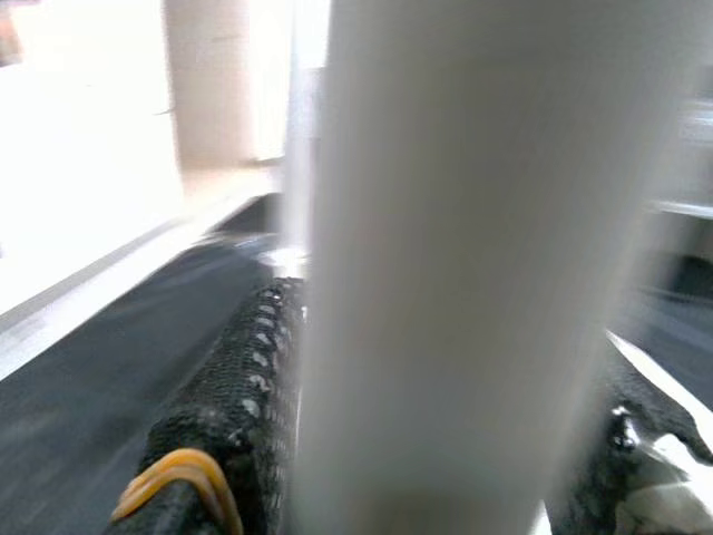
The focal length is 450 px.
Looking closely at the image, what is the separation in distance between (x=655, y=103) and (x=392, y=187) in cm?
3.2

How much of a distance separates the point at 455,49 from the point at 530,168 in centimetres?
1.6

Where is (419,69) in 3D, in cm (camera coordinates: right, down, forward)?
(0.7, -2.3, 5.3)

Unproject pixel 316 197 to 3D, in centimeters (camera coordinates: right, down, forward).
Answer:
(-0.6, -0.9, 6.3)

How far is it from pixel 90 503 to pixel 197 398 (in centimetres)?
31.9

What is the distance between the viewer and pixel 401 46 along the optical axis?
2.08 inches

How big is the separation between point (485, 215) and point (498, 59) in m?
0.018

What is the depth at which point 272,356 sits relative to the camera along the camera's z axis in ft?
0.215

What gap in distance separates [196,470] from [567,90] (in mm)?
62

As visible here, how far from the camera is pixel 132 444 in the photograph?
1.136 feet

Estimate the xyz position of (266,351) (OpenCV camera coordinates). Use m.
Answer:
(-0.013, 0.013, 0.066)

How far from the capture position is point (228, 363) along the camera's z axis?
0.064 m

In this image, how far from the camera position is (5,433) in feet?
1.144

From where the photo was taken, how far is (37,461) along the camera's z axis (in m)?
0.327

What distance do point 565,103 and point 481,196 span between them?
0.046 feet

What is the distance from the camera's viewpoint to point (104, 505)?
298mm

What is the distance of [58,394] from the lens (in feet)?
1.286

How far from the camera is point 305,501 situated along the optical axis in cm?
6.8
